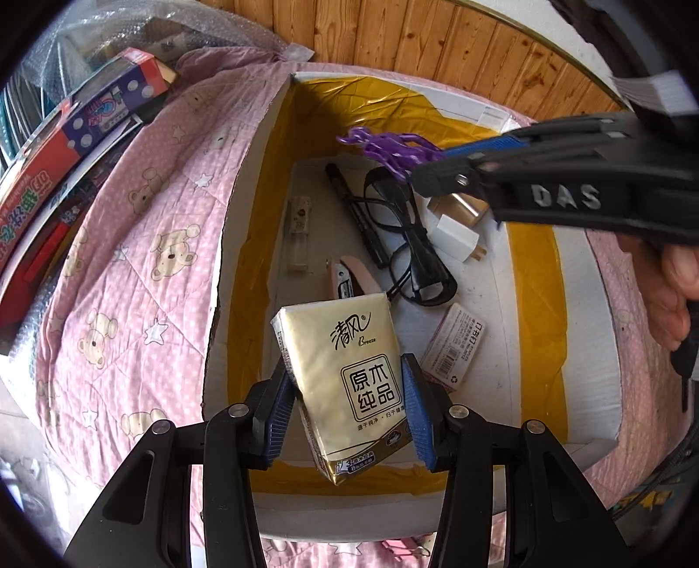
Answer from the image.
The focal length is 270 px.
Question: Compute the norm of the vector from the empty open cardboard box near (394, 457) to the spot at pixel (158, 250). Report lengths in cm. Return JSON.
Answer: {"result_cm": null}

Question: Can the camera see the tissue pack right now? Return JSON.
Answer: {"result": true}

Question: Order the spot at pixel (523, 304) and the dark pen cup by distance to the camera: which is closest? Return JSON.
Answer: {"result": null}

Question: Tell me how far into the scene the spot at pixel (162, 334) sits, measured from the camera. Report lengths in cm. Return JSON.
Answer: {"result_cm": 20.0}

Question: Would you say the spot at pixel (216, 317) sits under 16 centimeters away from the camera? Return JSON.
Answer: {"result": true}

